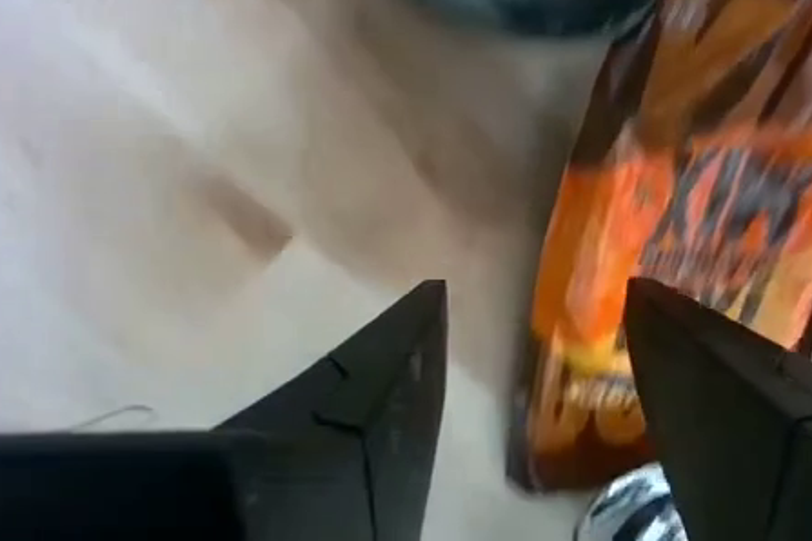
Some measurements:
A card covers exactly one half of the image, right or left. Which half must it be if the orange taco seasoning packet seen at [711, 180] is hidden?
right

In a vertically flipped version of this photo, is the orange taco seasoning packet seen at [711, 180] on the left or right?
right

